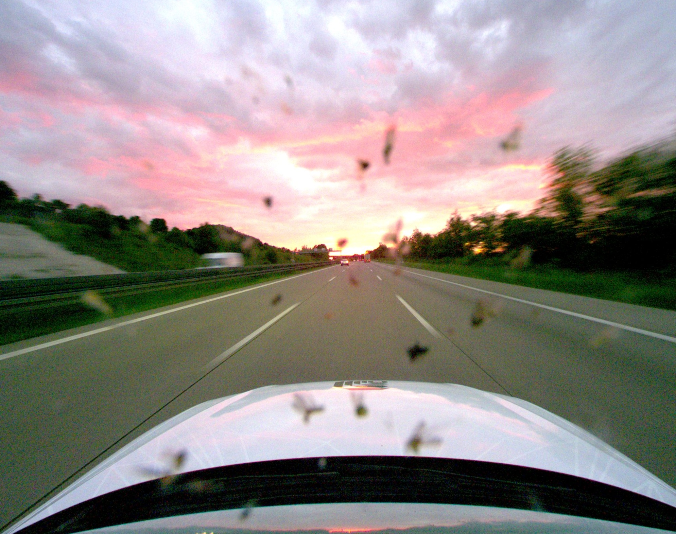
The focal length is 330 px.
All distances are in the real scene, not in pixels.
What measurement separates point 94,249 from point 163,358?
2334 inches

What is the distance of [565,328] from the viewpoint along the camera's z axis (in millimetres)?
6601

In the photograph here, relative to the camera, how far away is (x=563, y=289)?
541 inches

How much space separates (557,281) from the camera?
48.2 ft

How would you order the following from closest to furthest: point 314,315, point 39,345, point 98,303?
1. point 39,345
2. point 314,315
3. point 98,303

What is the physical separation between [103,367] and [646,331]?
9448mm

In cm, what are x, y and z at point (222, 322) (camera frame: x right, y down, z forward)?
(-287, 136, 851)

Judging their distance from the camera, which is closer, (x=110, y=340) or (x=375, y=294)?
(x=110, y=340)

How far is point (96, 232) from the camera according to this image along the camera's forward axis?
2374 inches

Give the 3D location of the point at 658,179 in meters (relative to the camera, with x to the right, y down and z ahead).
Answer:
(17.76, -4.76, 17.09)

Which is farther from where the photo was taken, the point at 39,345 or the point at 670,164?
the point at 670,164

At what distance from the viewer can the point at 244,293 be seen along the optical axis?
15.8m

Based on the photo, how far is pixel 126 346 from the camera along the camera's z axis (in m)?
6.34

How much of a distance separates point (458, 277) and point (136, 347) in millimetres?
22472

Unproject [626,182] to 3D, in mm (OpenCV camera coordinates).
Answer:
(17605, -5083, 18939)

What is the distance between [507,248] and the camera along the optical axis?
35.5 metres

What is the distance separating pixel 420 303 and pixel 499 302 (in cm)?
260

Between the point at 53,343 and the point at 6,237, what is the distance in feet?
177

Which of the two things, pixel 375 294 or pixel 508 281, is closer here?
pixel 375 294

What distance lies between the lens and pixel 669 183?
15792mm

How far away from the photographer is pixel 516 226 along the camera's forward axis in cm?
3201

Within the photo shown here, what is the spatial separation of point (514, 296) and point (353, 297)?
6.03 meters

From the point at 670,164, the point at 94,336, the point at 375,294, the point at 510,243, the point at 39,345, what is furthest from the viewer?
the point at 510,243
